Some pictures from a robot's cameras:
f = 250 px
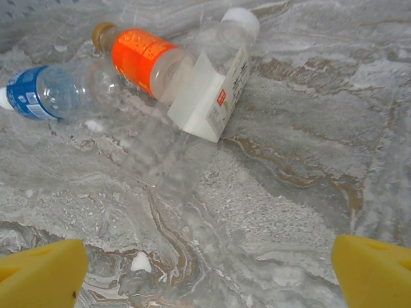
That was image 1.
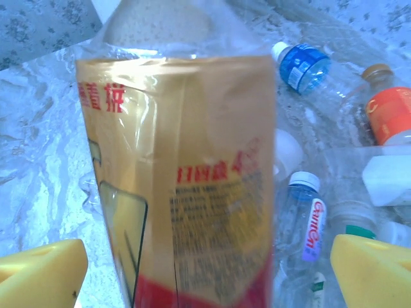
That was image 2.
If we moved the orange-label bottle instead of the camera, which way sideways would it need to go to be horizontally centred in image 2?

left

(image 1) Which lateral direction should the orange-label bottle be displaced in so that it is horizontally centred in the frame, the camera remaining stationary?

right

